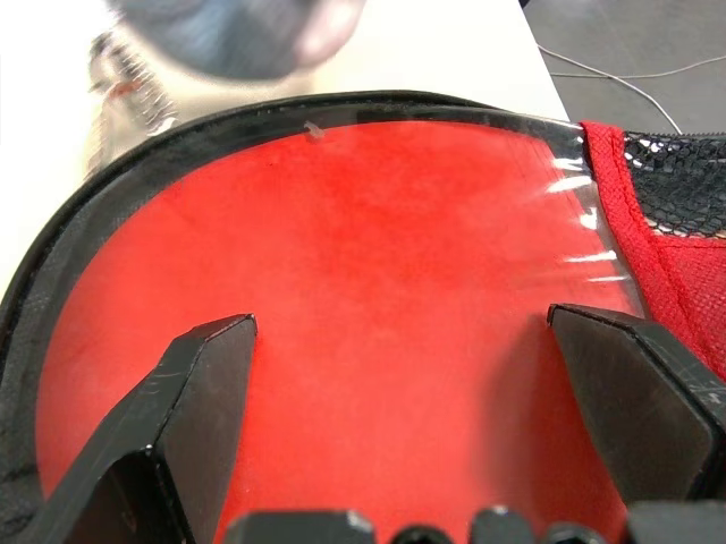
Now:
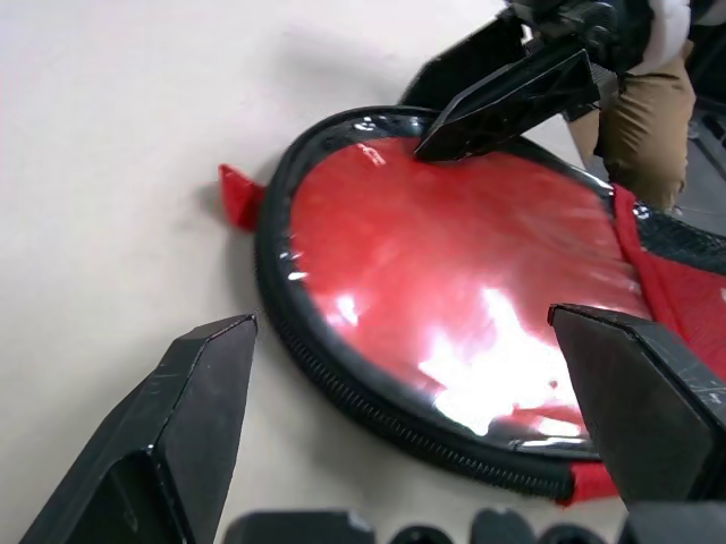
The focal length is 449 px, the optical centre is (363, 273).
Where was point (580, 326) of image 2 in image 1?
on the gripper
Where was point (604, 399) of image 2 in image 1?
on the gripper
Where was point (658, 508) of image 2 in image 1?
on the gripper
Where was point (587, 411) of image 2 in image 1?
on the gripper
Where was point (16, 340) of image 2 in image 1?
out of view
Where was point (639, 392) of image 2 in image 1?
on the gripper
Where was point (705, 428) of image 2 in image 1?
on the gripper
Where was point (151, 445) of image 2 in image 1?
on the gripper
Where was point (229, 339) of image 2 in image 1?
on the gripper
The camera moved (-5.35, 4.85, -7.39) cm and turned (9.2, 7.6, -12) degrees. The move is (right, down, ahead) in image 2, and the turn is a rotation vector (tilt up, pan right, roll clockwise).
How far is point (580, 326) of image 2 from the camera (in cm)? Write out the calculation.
In image 1: it moves with the camera, so can't triangulate
Depth by eye ≈ 9.3 cm
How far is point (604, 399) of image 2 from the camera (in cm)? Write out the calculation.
In image 1: it moves with the camera, so can't triangulate
Depth by eye ≈ 8.2 cm
